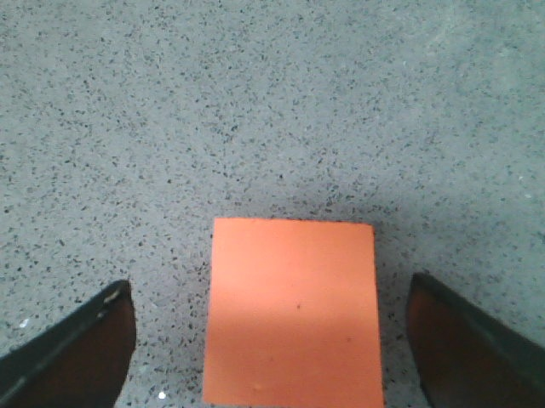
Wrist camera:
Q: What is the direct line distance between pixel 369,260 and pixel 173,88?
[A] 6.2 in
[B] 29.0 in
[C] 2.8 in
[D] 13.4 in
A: [A]
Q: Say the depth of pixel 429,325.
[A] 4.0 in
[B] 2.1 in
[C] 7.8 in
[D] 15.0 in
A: [A]
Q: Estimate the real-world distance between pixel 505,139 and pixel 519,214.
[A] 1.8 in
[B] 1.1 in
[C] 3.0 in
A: [A]
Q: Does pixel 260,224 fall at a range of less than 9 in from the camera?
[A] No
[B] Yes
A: [B]
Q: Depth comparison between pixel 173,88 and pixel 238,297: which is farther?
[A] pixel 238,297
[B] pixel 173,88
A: [B]
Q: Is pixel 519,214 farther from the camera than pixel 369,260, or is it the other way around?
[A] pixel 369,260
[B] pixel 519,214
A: [B]
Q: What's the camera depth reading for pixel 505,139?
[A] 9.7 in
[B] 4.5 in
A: [A]
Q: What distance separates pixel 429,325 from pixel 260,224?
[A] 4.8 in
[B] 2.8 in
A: [B]
